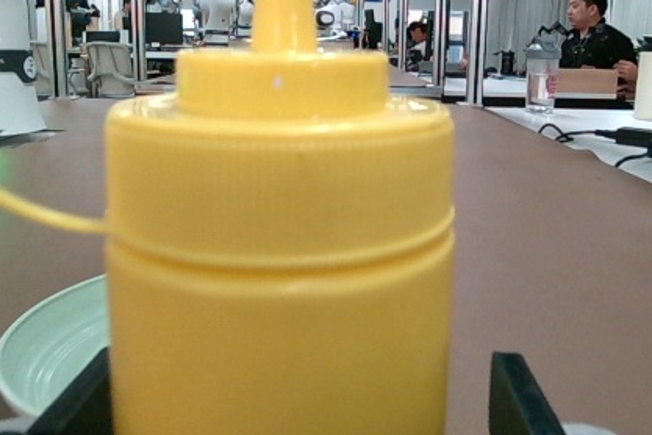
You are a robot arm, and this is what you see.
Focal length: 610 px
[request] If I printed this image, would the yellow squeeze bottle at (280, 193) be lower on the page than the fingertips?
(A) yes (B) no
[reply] (B)
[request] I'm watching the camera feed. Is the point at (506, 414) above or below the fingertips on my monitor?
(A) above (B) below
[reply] (B)
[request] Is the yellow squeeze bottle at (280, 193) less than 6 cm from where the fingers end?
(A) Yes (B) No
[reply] (B)
